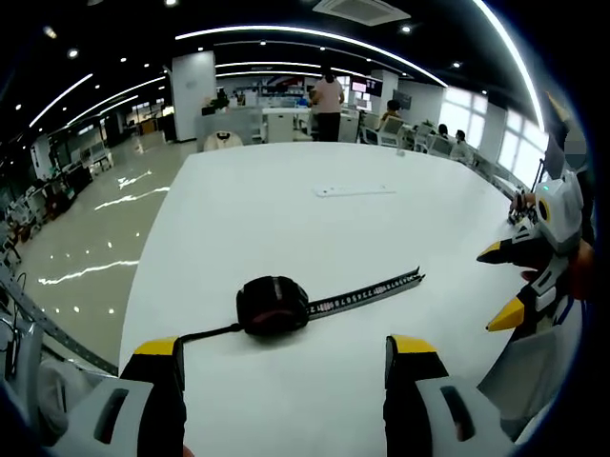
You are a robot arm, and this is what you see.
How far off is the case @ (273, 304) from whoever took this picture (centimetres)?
about 20.9 cm

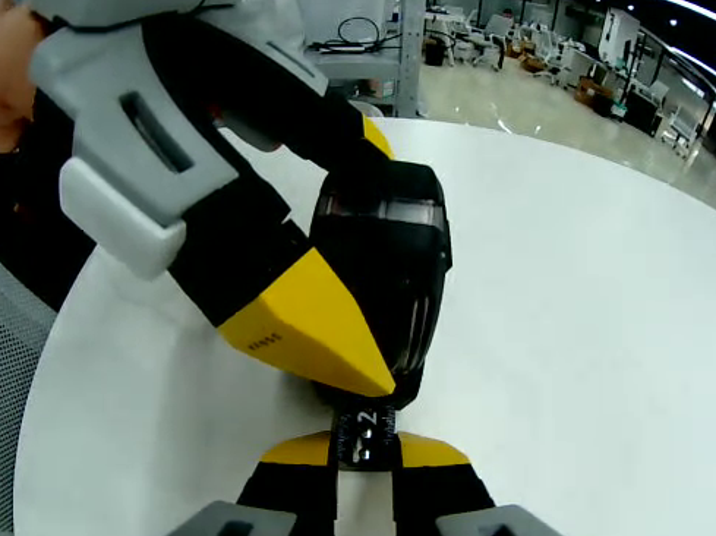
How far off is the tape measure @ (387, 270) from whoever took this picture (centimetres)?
about 8.9 cm

